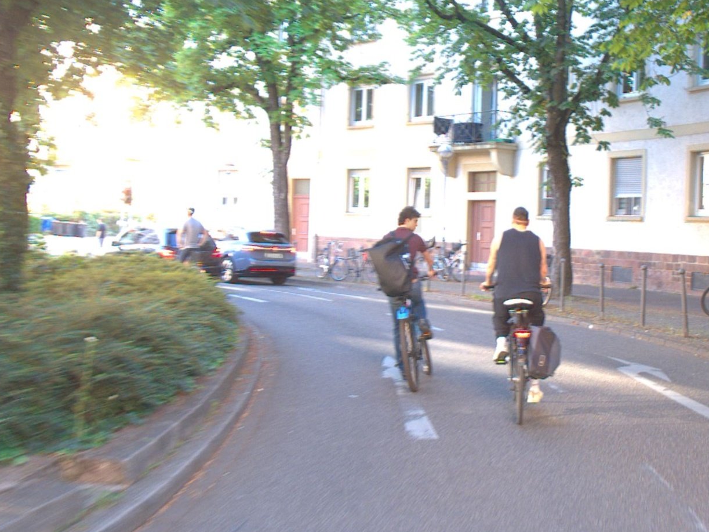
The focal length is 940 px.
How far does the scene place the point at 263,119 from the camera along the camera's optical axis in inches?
1473

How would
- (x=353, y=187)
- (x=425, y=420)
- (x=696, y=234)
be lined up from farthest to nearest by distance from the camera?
(x=353, y=187) > (x=696, y=234) > (x=425, y=420)

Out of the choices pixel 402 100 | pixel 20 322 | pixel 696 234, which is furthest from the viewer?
pixel 402 100

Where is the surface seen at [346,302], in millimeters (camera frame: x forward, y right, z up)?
(20017, -168, -736)

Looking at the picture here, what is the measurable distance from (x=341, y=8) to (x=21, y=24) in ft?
13.4

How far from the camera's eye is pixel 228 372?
28.1ft

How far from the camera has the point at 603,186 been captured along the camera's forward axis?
25.3m

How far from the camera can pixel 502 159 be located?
1112 inches

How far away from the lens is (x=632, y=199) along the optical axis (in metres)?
24.5

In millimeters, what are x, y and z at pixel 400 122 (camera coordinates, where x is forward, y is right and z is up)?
(32706, 1635, 4820)

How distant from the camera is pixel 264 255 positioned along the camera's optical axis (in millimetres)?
25687

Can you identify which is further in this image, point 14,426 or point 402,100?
point 402,100

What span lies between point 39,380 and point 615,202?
845 inches

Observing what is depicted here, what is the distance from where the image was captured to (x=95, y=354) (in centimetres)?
603

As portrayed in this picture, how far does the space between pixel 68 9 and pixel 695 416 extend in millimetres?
9029

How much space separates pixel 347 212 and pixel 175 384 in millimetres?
27806

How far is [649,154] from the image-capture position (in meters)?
23.7

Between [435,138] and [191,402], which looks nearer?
[191,402]

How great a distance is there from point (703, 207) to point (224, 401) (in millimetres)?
17368

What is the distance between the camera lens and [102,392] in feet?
20.6

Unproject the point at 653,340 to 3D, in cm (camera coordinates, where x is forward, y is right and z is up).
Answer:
(1414, 458, -110)

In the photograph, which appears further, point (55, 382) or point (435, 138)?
point (435, 138)

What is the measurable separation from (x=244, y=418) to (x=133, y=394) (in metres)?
1.70
